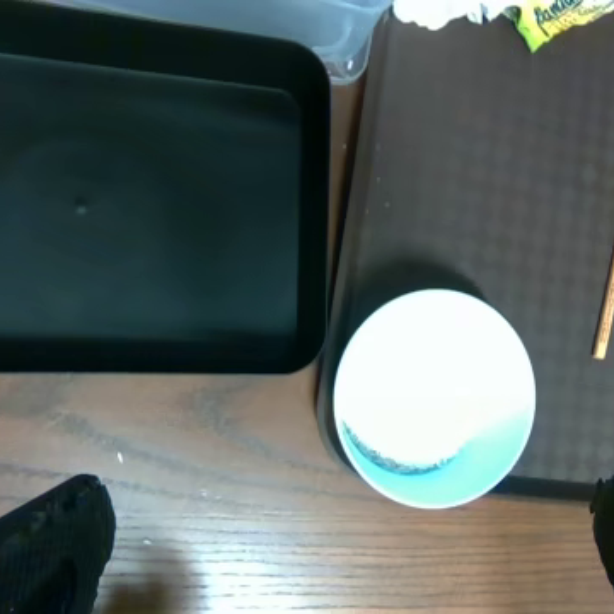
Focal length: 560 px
axial distance tip to the white bowl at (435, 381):
0.217 m.
sideways alignment to the white bowl:
0.053 m to the right.
